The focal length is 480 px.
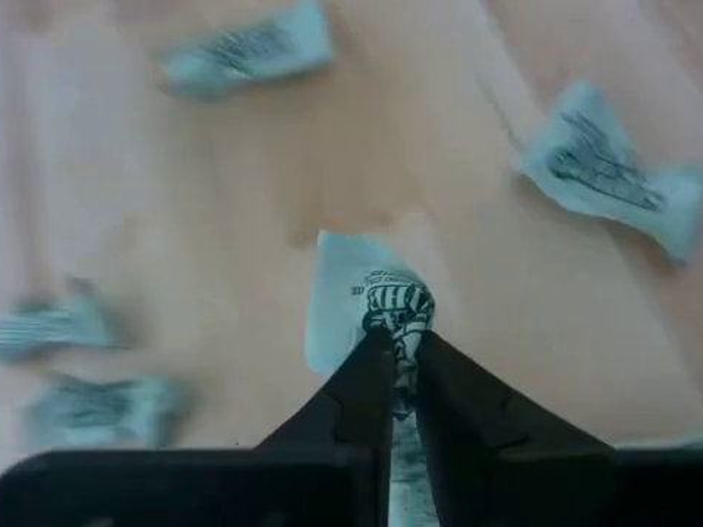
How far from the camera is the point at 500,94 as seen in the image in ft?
0.499

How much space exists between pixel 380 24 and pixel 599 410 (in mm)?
144

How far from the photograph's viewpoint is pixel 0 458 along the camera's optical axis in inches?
5.98

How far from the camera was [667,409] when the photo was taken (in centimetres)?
11.7

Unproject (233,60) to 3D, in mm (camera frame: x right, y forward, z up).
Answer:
(-41, 168, 72)

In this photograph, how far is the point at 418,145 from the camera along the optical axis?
15.3 centimetres

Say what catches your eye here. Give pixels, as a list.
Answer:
- packet (396, 305)

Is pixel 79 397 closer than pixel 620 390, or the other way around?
pixel 620 390

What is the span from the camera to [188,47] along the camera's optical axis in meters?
0.173

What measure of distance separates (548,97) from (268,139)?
3.66 inches

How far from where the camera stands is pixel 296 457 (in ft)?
0.115

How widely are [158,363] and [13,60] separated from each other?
0.155m

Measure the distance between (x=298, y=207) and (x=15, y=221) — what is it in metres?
0.111

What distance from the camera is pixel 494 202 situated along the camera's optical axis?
0.142 m

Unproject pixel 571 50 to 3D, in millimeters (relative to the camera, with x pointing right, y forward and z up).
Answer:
(71, 151, 69)

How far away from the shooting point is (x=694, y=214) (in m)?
0.123

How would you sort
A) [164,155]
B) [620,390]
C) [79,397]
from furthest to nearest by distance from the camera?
[164,155] → [79,397] → [620,390]

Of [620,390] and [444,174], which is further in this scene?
[444,174]
